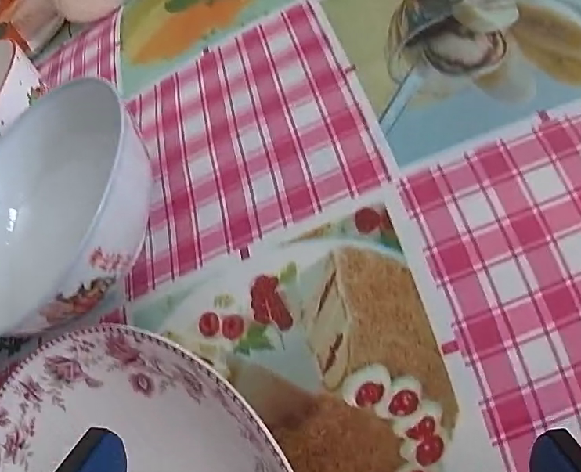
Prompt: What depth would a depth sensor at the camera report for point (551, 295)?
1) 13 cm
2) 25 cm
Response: 1)

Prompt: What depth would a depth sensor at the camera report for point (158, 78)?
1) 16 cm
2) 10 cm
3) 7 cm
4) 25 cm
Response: 4)

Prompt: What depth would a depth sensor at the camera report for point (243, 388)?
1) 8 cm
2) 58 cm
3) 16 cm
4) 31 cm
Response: 3)

